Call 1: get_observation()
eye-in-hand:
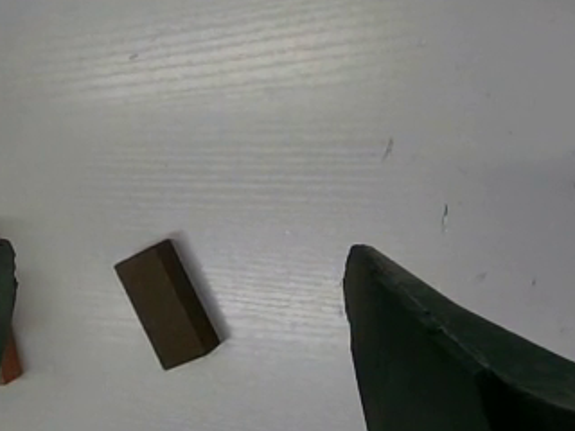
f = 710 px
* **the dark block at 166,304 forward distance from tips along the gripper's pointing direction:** 0.092 metres
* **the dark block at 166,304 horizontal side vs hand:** left
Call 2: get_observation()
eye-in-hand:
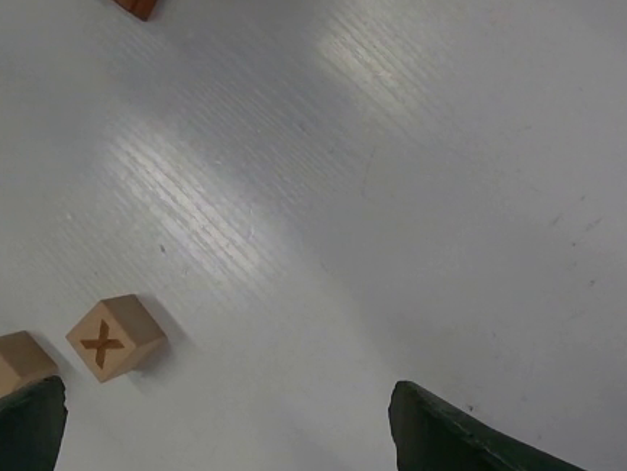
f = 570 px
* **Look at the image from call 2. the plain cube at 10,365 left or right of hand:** left
